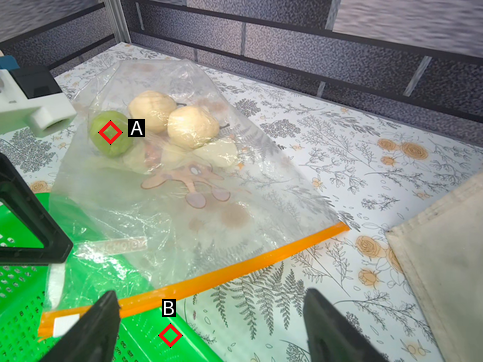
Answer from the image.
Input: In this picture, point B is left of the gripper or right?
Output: left
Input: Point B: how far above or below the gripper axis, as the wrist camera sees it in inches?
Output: 3.9 in down
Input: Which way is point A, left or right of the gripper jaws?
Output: left
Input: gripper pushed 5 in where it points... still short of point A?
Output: yes
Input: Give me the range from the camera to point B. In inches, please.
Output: 7.1 in
